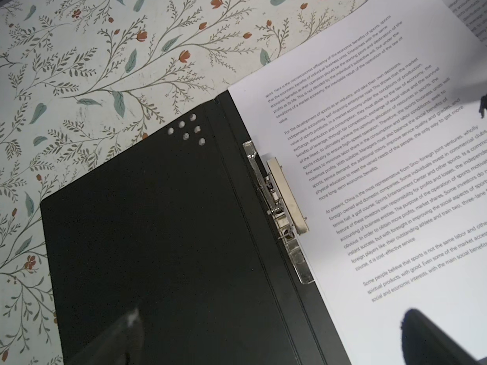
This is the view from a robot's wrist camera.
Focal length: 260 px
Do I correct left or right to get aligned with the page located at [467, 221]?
right
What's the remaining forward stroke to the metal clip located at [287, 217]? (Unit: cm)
13.5
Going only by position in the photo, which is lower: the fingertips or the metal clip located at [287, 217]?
the fingertips
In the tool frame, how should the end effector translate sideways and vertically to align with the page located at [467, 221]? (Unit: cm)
right by 16.3, down by 4.0
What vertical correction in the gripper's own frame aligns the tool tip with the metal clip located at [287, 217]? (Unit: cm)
down by 5.1
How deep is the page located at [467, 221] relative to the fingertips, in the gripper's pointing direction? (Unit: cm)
11.4
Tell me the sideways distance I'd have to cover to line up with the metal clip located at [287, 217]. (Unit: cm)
right by 1.8
